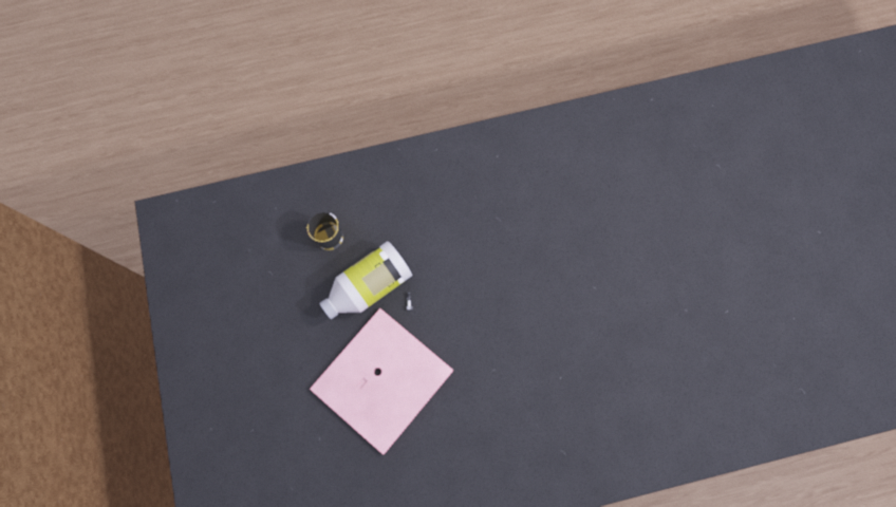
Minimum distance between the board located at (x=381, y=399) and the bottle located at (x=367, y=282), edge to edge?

0.6 inches

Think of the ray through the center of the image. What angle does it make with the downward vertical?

15 degrees

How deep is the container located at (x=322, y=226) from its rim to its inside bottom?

2.1 inches

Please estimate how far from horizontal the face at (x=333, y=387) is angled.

0 degrees

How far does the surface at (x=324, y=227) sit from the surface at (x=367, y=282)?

5.7 inches

